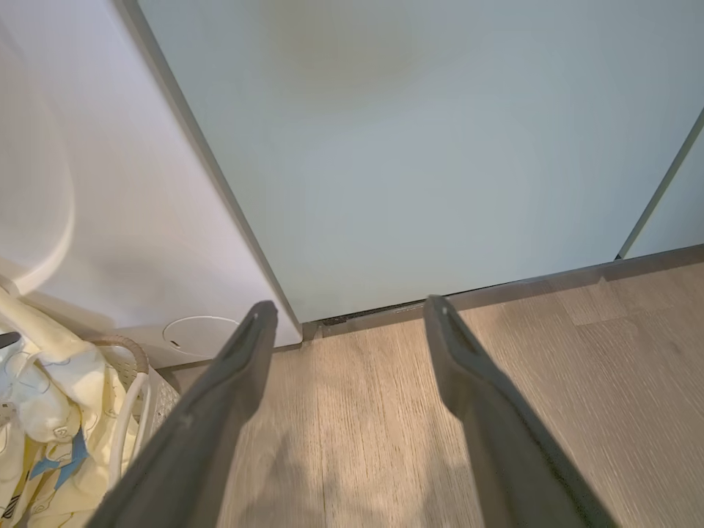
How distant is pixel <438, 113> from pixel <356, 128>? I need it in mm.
Close to 61 millimetres.
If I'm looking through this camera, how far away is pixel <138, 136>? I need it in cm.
The camera is 24.5 centimetres from pixel <138, 136>.
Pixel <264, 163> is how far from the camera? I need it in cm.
It's roughly 27.4 centimetres from the lens.
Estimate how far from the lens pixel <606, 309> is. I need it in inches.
I'd estimate 19.8 inches.
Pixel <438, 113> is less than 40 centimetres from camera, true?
yes
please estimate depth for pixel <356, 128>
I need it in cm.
The camera is 26.2 centimetres from pixel <356, 128>.
